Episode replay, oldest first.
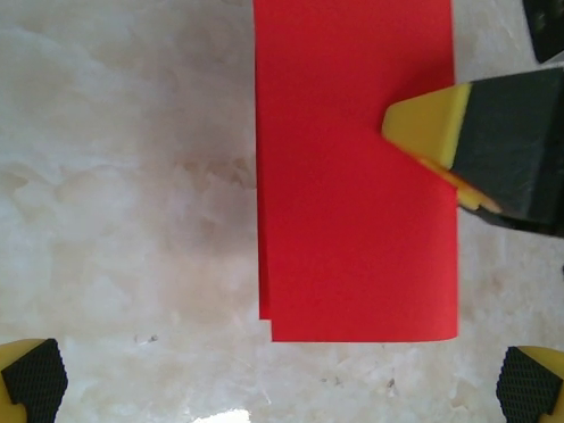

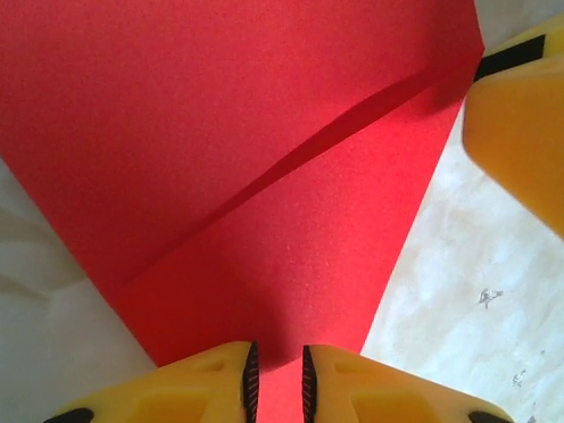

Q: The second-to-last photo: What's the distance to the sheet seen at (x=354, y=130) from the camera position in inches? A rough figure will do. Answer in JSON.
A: {"answer_in": 8}
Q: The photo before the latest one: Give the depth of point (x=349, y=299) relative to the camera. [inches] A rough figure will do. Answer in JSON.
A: {"answer_in": 8}
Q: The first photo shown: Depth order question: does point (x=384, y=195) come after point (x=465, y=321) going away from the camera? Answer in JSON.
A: {"answer": false}
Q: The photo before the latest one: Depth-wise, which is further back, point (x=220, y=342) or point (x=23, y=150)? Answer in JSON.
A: {"answer": "point (x=220, y=342)"}
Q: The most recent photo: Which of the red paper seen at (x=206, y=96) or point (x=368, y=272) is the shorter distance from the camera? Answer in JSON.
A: {"answer": "red paper seen at (x=206, y=96)"}
